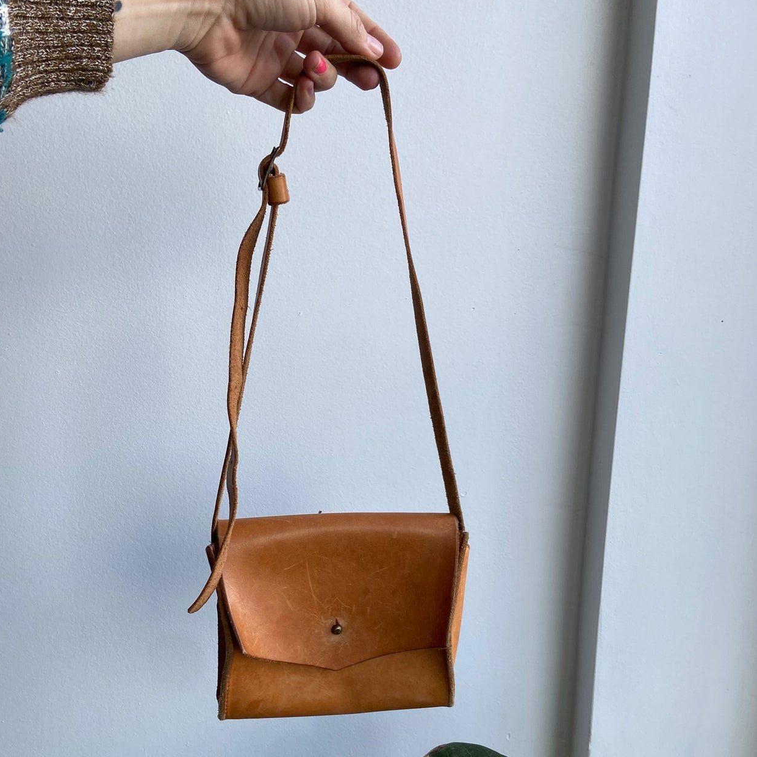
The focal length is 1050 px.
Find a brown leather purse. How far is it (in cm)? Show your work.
Location: (329, 566)
Endpoints: (329, 58), (343, 712)
Size in the image = sqrt((343 - 329)^2 + (712 - 58)^2) = 654 px
Physical size ≈ 46.2 cm
Distance = focal length * physical size / size in the image = 1050 * 46.2 / 654 = 74.2 cm
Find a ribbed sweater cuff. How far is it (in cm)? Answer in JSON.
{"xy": [53, 2], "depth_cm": 55.6}
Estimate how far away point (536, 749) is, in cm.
93.2
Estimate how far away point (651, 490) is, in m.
0.843
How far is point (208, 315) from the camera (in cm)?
81.2
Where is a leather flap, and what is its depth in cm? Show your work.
Location: (341, 585)
Endpoints: (224, 592), (454, 576)
Size in the image = sqrt((454 - 224)^2 + (592 - 576)^2) = 231 px
Physical size ≈ 16.4 cm
Distance = focal length * physical size / size in the image = 1050 * 16.4 / 231 = 74.5 cm
